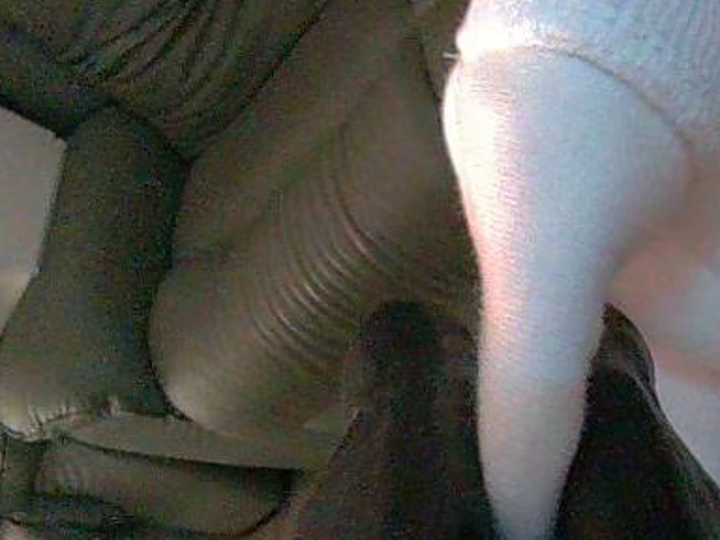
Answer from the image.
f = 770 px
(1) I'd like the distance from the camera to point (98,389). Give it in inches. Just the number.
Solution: 37.7
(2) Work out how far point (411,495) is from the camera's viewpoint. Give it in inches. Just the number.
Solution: 2.3
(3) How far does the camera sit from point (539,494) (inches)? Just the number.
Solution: 2.4
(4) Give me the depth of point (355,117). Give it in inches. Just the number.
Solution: 34.3
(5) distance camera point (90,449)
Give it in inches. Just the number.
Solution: 41.7
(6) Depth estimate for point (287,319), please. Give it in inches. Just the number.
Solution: 34.6
